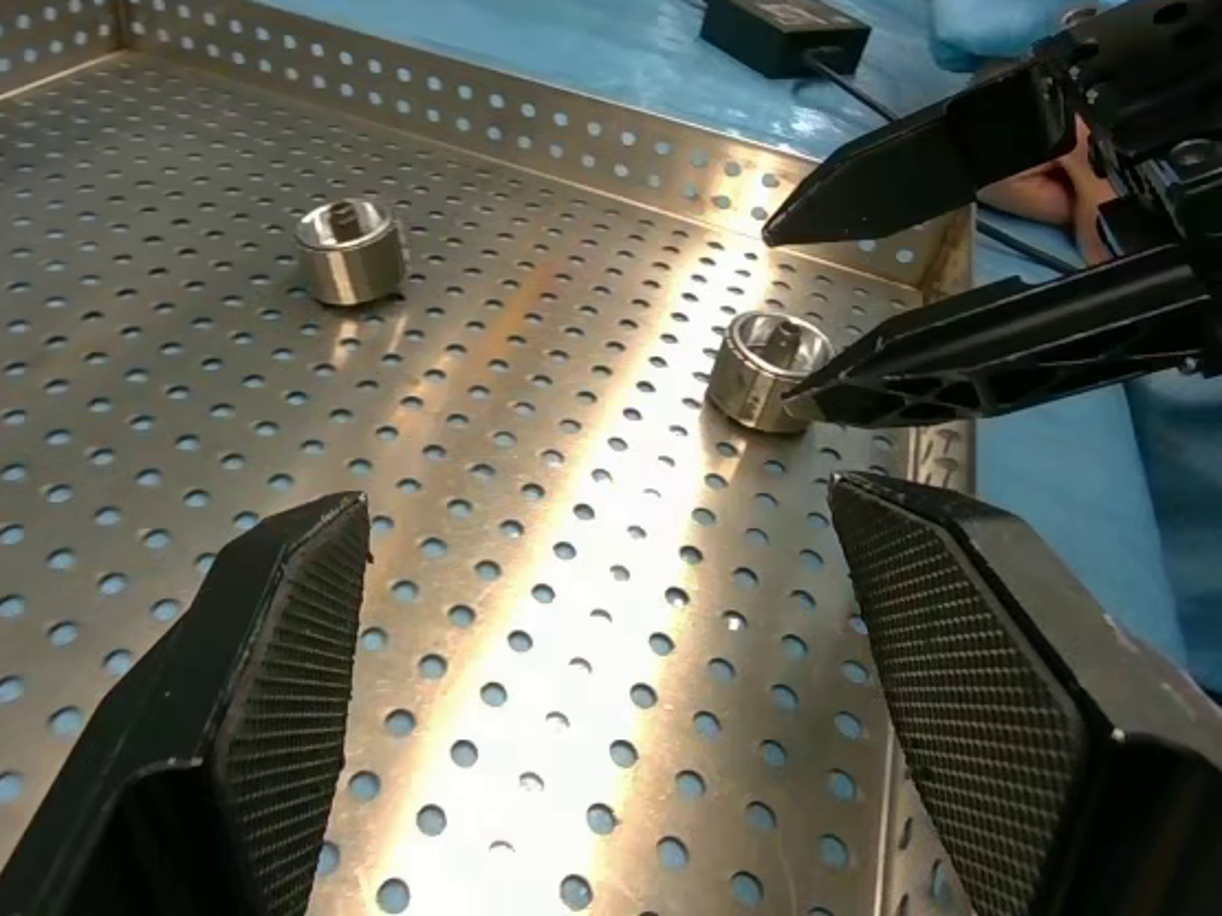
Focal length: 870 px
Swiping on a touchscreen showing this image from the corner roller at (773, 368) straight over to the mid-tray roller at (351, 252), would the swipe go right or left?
left
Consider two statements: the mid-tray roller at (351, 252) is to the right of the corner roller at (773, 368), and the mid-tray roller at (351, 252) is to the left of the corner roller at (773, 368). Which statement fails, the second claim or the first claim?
the first claim
